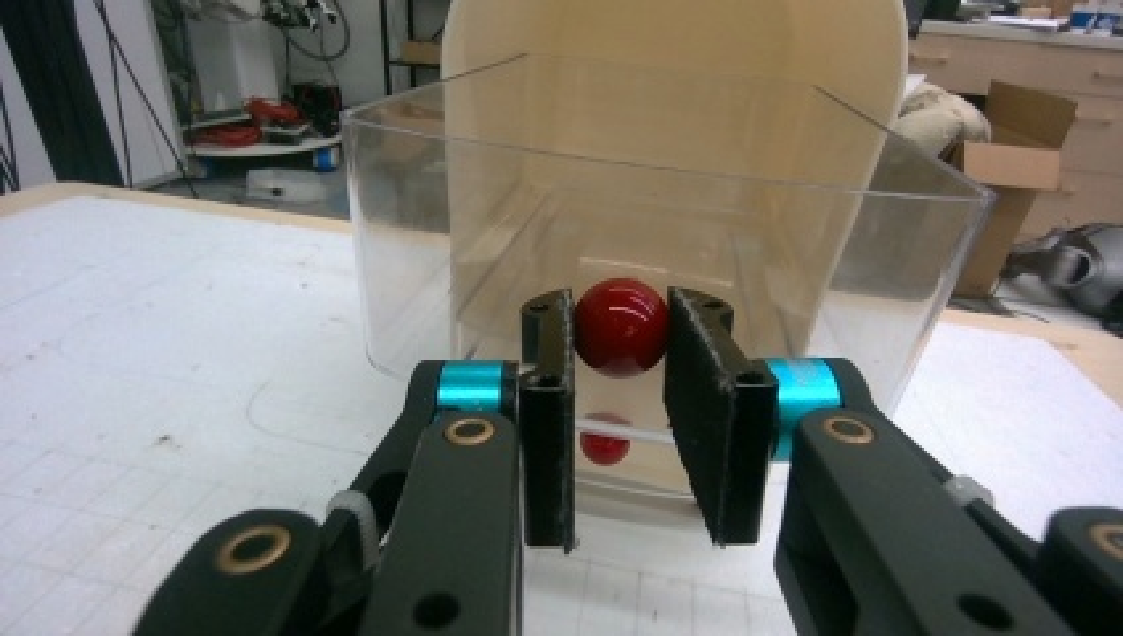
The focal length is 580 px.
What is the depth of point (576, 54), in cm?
27.6
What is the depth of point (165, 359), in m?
0.30
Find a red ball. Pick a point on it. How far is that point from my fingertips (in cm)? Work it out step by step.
Where the fingertips would meet: pixel (606, 351), depth ≈ 11.2 cm
Red ball: pixel (618, 327), depth ≈ 10.9 cm
Ahead = object depth − fingertip depth = 10.9 − 11.2 = -0.3 cm
Right of the fingertips ≈ 0.2 cm
Down from the fingertips ≈ -0.5 cm
Distance = √(ahead² + right² + down²) = √((-0.3)² + 0.2² + (-0.5)²) = 0.6 cm
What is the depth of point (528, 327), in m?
0.10
